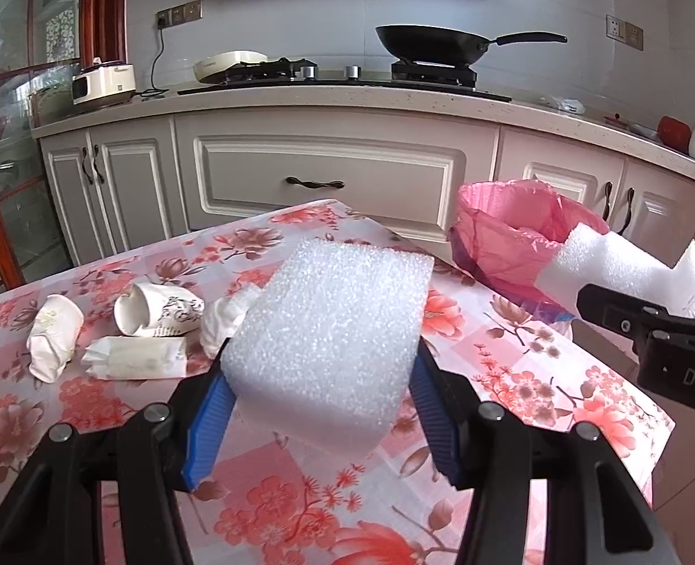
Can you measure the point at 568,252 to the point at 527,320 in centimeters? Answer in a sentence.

The estimated distance from the point at 527,320 to the point at 568,252 is 21.1 cm.

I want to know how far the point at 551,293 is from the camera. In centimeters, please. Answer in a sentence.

The point at 551,293 lies at roughly 17.1 cm from the camera.

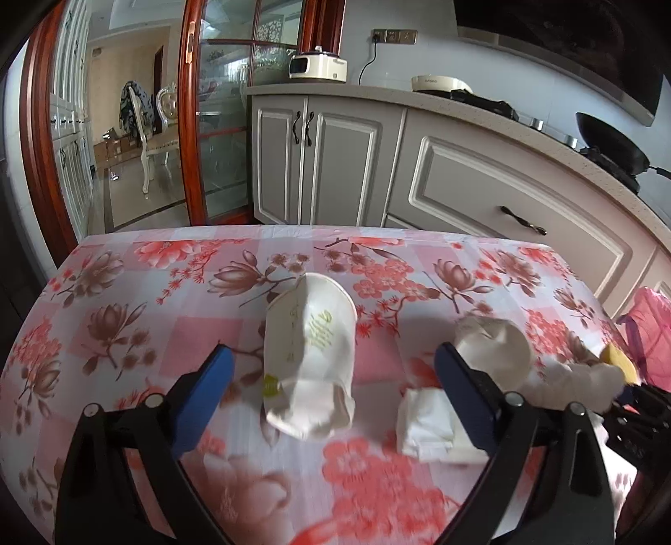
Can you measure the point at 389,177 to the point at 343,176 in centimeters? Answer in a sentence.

The estimated distance from the point at 343,176 to the point at 389,177 is 17.6 cm.

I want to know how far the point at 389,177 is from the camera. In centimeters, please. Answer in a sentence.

The point at 389,177 lies at roughly 69.0 cm from the camera.

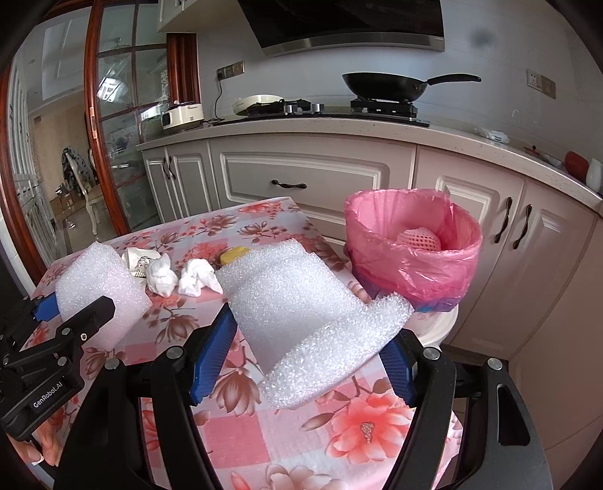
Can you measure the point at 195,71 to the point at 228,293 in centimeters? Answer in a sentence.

The estimated distance from the point at 228,293 to the point at 195,71 is 190.8 cm.

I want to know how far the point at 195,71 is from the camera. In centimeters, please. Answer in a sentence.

The point at 195,71 lies at roughly 121.8 cm from the camera.

